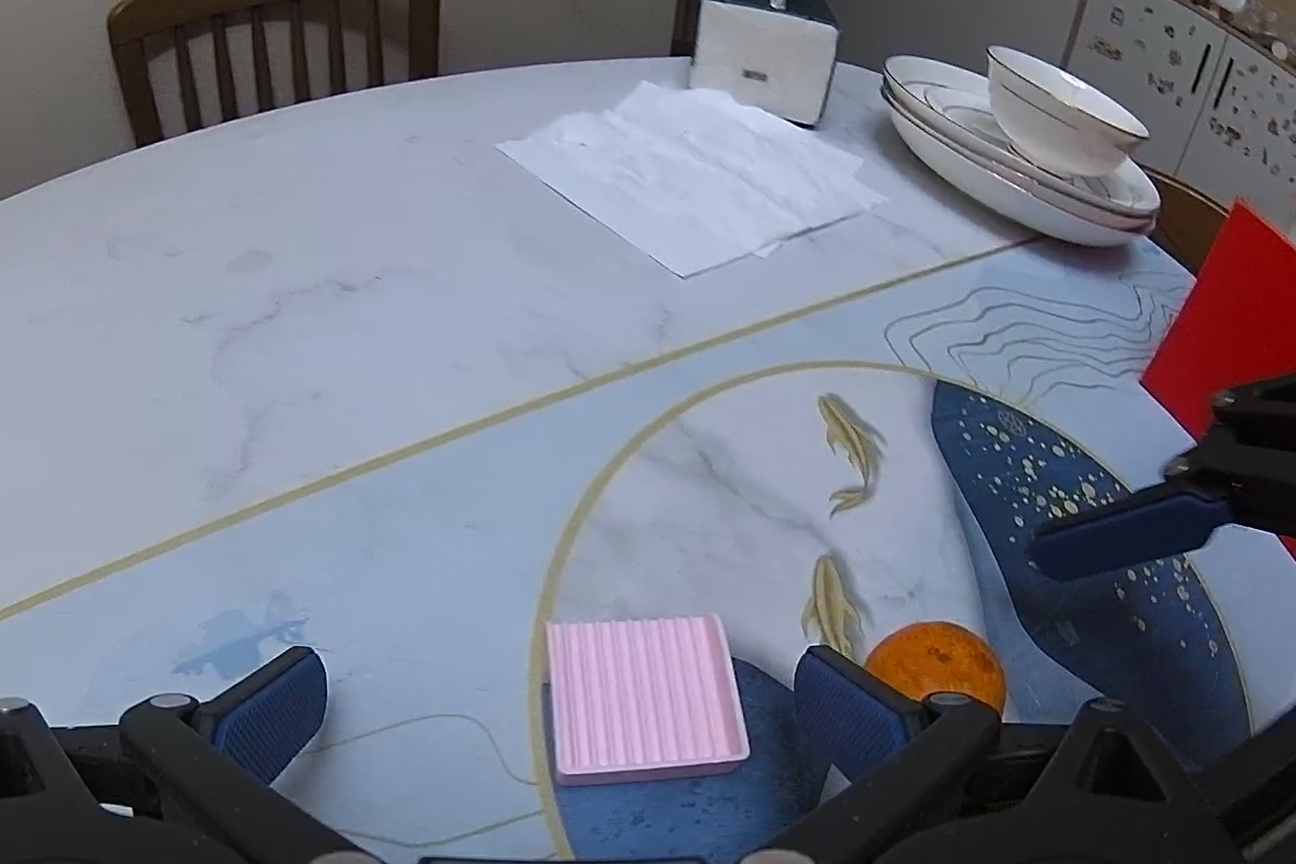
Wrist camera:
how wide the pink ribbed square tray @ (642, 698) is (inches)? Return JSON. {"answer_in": 1.7}
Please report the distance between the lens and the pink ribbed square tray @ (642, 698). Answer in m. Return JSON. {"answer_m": 0.162}
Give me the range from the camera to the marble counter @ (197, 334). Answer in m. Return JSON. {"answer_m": 0.248}
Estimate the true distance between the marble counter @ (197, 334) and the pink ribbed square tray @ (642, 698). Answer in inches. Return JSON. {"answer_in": 8.1}
